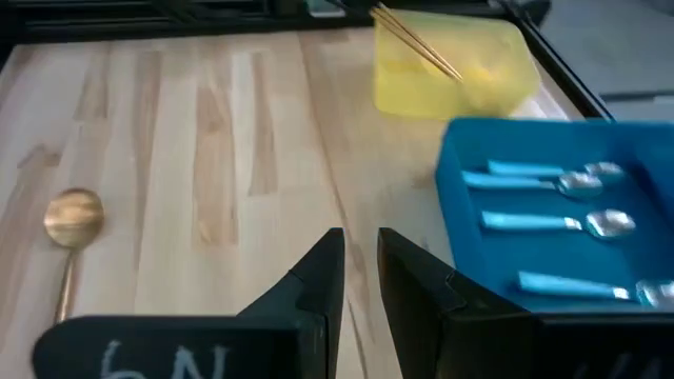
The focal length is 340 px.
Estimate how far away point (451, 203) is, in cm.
32.6
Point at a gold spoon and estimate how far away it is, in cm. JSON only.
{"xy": [76, 215], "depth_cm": 29.5}
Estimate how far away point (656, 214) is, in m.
0.363
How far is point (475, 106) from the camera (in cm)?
40.7
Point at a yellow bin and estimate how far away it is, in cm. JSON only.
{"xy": [480, 43], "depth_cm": 46.1}
